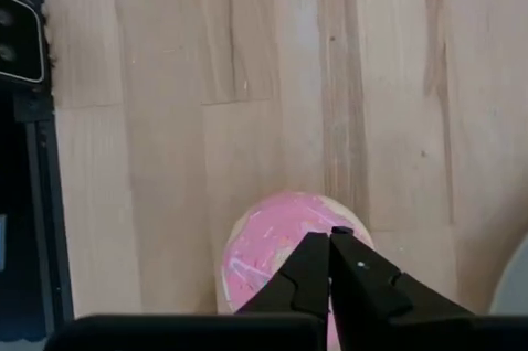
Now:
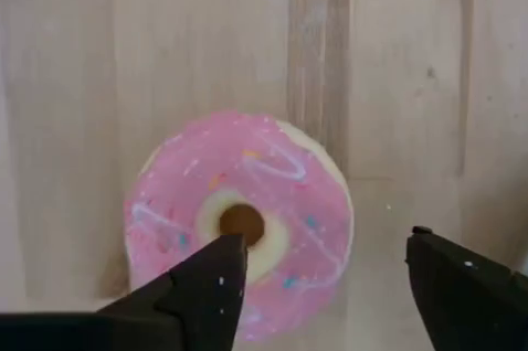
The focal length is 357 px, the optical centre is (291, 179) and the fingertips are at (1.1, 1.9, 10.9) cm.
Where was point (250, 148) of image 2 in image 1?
[305, 218]
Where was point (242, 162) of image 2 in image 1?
[301, 227]
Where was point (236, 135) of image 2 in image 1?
[293, 209]
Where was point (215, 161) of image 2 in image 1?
[284, 227]
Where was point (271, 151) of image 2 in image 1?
[319, 219]
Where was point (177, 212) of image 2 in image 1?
[259, 263]
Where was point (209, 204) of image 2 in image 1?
[280, 257]
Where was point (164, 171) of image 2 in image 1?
[251, 236]
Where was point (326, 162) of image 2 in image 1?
[355, 222]
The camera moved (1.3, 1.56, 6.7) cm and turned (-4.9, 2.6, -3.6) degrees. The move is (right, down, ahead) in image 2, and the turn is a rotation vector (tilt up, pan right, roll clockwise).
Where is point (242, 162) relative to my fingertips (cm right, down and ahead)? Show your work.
In image 1: (301, 227)
Lens distortion: small
With the camera's turn undone = (301, 227) rotated by (4.9, -2.6, 3.6) degrees = (283, 196)
Disparity in x = 283 - 242 = 41 px
Pixels from centre = 283 - 291 = -8 px
Depth = (focal length × move right - pixels from centre × move ahead) / disparity = (357 × 1.3 - (-8) × 6.7) / 41 = (464.1 - (-53.6)) / 41 = 517.7 / 41 = 12.6 cm
Right of the camera = (x - centre x) × depth / focal length = (242 - 291) × 12.6 / 357 = -1.7 cm
Down from the camera = (y - centre y) × depth / focal length = (162 - 179) × 12.6 / 357 = -0.6 cm
Offset = (right, down, depth) - fingertips = (-1.7, -0.6, 12.6) - (1.1, 1.9, 10.9) = (-2.8, -2.5, 1.7) cm
Between the fingers? no
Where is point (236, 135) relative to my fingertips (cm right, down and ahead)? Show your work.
In image 1: (293, 209)
Lens distortion: small
With the camera's turn undone = (293, 209) rotated by (4.9, -2.6, 3.6) degrees = (276, 178)
Disparity in y = 178 - 135 = 43 px
Pixels from centre = 178 - 179 = -1 px
Depth = (focal length × move down - pixels from centre × move ahead) / disparity = (357 × 1.56 - (-1) × 6.7) / 43 = (556.92 - (-6.7)) / 43 = 563.62 / 43 = 13.1 cm
Right of the camera = (x - centre x) × depth / focal length = (236 - 291) × 13.1 / 357 = -2.0 cm
Down from the camera = (y - centre y) × depth / focal length = (135 - 179) × 13.1 / 357 = -1.6 cm
Offset = (right, down, depth) - fingertips = (-2.0, -1.6, 13.1) - (1.1, 1.9, 10.9) = (-3.1, -3.5, 2.2) cm
Between the fingers? no
